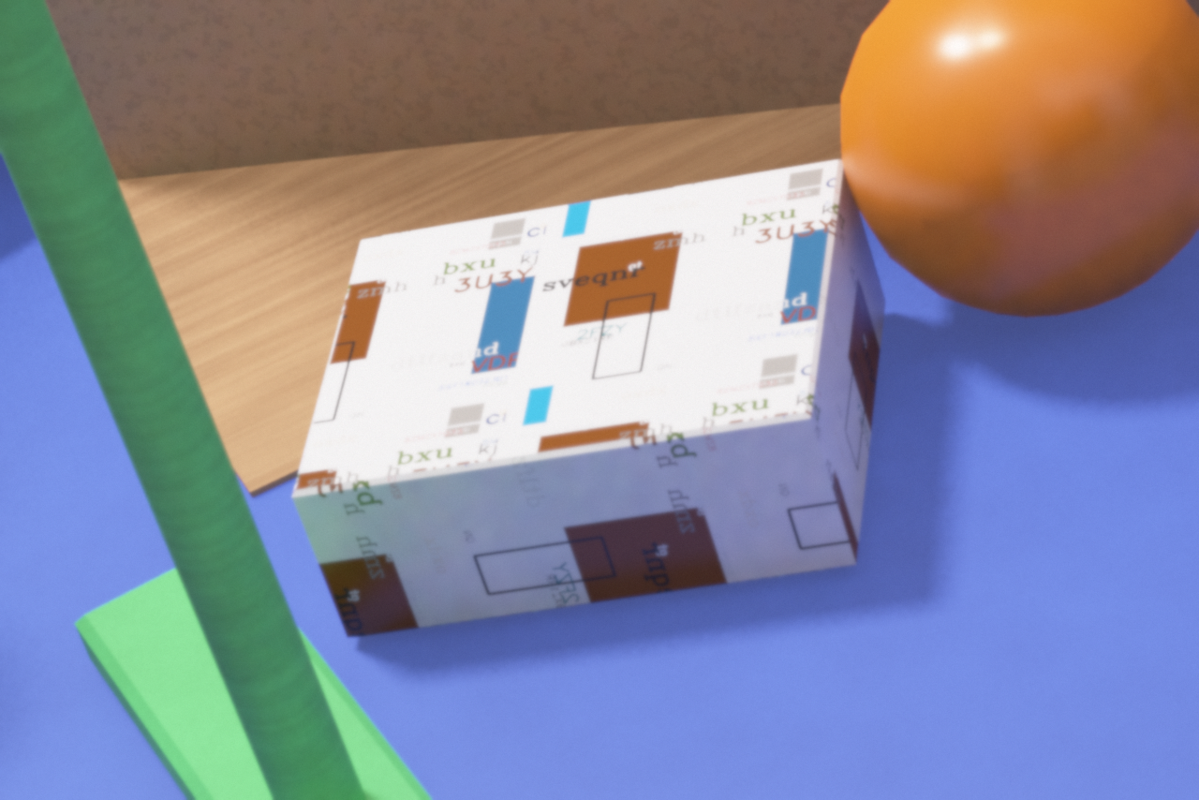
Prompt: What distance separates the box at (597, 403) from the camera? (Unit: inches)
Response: 29.6

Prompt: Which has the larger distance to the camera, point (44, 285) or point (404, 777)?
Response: point (44, 285)

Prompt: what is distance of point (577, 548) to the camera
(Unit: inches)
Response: 29.8

